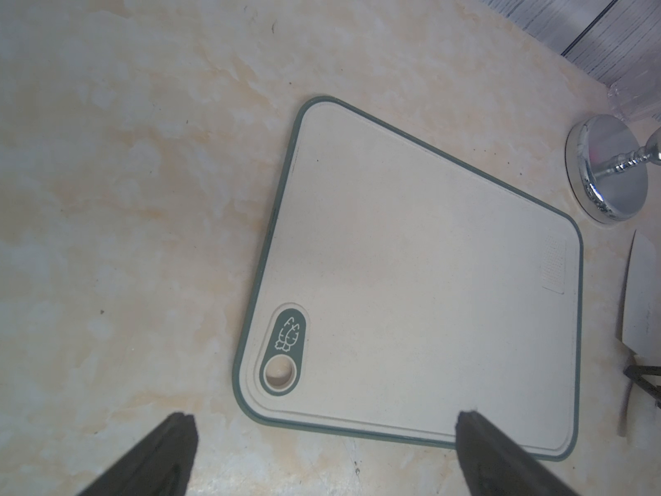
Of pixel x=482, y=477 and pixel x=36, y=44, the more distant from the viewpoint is pixel x=36, y=44.
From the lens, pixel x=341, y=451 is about 24 cm away.
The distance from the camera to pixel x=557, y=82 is 44 cm.
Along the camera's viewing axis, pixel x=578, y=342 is 37 cm out.
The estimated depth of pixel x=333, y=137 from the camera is 27 cm.
